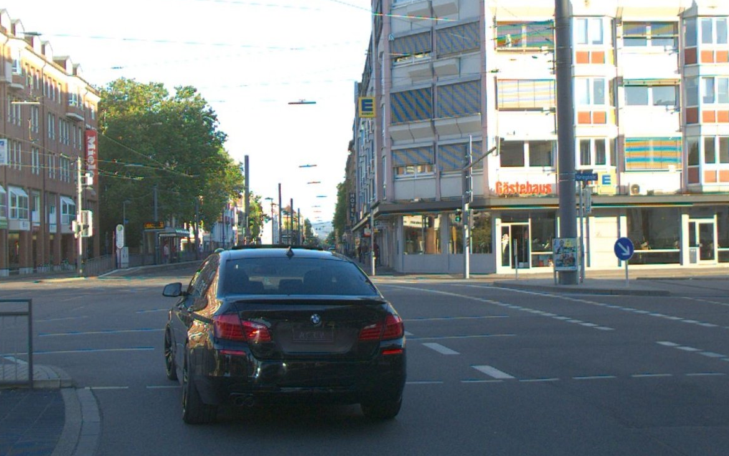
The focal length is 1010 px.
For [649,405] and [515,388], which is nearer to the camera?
[649,405]

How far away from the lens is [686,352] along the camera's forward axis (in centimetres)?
1405

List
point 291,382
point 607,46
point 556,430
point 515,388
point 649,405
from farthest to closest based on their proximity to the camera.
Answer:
point 607,46, point 515,388, point 649,405, point 556,430, point 291,382

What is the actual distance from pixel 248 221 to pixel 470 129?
45.7ft

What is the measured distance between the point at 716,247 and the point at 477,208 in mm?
13019

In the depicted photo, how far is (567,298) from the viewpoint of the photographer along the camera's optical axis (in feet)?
79.0

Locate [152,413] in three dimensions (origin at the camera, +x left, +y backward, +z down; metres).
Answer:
(1.91, -9.02, 1.59)

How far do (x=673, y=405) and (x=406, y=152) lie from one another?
46.6 meters

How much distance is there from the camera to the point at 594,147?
173ft

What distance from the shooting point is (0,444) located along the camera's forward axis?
756 cm

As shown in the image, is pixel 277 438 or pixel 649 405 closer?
pixel 277 438

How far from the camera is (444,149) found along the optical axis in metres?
53.9

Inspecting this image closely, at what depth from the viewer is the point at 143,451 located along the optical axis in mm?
7409

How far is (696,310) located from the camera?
20015 millimetres

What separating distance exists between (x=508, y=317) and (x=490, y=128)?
33.2 m

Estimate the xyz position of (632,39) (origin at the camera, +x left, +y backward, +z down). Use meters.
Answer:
(-15.77, -59.42, -10.59)

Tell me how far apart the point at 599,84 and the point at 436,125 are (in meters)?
9.63

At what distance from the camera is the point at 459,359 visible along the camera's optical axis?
13367 mm

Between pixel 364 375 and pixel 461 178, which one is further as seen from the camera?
pixel 461 178

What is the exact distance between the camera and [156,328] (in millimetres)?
18771

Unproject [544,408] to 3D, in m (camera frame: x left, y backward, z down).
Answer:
(-1.67, -9.38, 1.60)

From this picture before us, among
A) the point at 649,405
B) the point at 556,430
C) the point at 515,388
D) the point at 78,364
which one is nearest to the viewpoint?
the point at 556,430

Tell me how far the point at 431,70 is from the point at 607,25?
945cm
